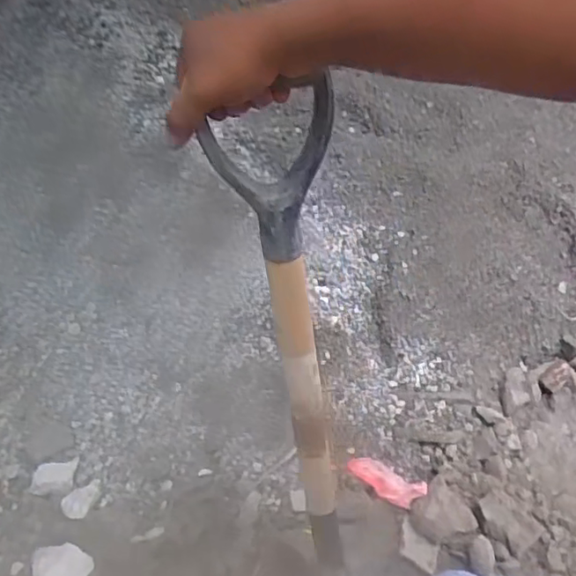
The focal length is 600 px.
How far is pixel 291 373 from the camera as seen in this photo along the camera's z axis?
0.63m

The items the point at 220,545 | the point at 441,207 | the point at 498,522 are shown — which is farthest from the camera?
the point at 441,207

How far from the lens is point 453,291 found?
153.7cm

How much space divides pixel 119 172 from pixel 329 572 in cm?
97.2

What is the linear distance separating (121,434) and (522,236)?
46.34 inches

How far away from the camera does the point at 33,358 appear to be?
1157 millimetres

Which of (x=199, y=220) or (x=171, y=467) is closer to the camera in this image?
(x=171, y=467)

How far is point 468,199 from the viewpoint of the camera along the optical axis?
1703 mm

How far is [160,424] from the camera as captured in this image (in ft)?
3.62

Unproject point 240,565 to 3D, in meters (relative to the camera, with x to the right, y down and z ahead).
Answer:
(-0.084, 0.488, 1.061)

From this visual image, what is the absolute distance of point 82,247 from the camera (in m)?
1.29

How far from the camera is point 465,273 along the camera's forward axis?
157.8cm

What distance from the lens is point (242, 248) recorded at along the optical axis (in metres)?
1.39

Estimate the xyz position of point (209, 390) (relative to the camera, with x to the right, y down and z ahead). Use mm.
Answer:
(-157, 205, 1205)

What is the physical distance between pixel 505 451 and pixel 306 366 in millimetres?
877

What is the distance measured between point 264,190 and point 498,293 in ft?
3.85

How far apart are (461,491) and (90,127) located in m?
1.19

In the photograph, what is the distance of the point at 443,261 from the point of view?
1600mm

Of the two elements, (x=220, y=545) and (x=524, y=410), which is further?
(x=524, y=410)

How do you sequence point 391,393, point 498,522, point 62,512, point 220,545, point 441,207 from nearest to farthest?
point 62,512 < point 220,545 < point 498,522 < point 391,393 < point 441,207

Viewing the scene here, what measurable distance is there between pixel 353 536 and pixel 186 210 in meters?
0.77

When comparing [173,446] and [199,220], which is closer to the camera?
[173,446]

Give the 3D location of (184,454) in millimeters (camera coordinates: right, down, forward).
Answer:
(-185, 297, 1080)
